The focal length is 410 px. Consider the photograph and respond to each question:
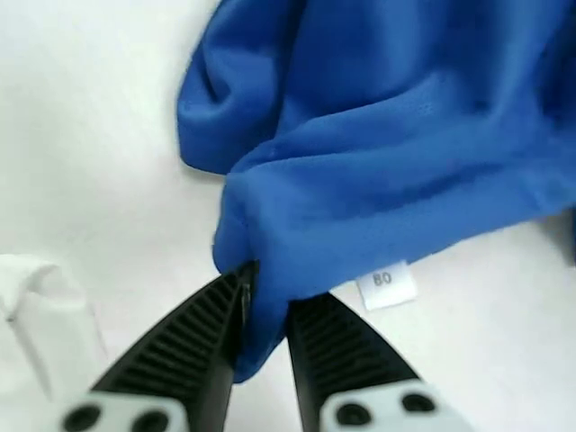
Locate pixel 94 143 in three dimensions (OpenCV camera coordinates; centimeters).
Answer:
(-9.6, -3.6, 20.2)

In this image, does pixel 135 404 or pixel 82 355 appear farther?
pixel 82 355

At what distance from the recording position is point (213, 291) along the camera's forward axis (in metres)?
0.115

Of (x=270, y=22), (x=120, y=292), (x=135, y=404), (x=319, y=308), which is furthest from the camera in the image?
(x=120, y=292)

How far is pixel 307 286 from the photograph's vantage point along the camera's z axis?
0.382 ft

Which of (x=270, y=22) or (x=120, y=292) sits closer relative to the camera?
(x=270, y=22)

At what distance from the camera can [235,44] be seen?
16.5cm

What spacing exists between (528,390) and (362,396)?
165 millimetres

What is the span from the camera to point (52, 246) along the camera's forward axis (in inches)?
8.66

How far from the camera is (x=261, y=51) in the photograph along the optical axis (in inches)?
6.53

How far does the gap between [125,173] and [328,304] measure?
5.37 inches

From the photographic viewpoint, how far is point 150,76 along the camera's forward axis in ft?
0.623

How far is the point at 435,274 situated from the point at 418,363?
0.047m

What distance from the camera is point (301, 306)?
0.115 m

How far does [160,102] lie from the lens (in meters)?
0.192

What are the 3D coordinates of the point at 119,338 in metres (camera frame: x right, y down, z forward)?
(-0.094, 0.068, 0.228)

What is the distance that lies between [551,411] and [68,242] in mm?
259

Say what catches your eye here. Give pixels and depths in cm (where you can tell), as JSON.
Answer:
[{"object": "blue shirt", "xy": [378, 135]}, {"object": "small white label", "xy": [385, 283], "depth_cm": 19.3}]
